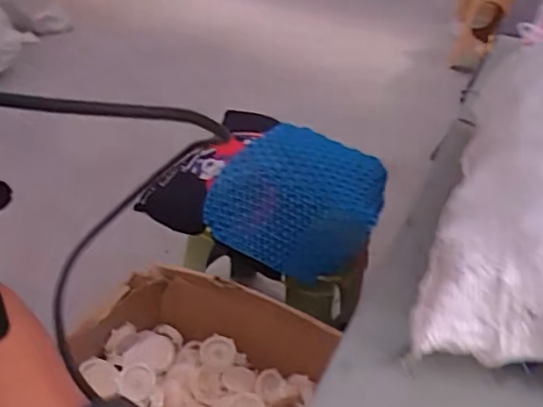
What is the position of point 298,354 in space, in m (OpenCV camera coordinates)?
(0.045, 0.249, 0.978)

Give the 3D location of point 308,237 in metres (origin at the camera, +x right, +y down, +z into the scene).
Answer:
(0.063, 0.057, 1.009)

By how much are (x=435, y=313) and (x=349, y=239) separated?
59.0cm

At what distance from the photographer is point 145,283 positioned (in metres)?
1.001

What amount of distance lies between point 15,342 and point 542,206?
360mm

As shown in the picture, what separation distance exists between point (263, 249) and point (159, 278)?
181 millimetres

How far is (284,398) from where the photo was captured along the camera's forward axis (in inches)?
36.17

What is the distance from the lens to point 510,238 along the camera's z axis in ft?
1.366

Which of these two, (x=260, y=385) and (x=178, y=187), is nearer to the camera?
(x=260, y=385)

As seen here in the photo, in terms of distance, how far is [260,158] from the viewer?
43.00 inches

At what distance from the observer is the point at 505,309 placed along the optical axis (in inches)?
16.24

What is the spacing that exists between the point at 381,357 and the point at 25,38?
92.27 inches

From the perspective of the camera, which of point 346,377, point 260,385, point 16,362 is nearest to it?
point 16,362

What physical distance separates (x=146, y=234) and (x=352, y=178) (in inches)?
24.76

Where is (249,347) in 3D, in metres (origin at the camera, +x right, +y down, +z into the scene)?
(-0.037, 0.247, 1.023)

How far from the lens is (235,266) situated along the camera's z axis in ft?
4.872

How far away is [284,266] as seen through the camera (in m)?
1.022

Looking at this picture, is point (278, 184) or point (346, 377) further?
point (278, 184)

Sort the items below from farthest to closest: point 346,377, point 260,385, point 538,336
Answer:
point 260,385 > point 346,377 > point 538,336

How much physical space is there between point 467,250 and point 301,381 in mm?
589

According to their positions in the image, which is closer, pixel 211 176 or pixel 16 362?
pixel 16 362

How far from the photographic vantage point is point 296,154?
1.123 meters

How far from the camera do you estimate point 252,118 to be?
1.303 m
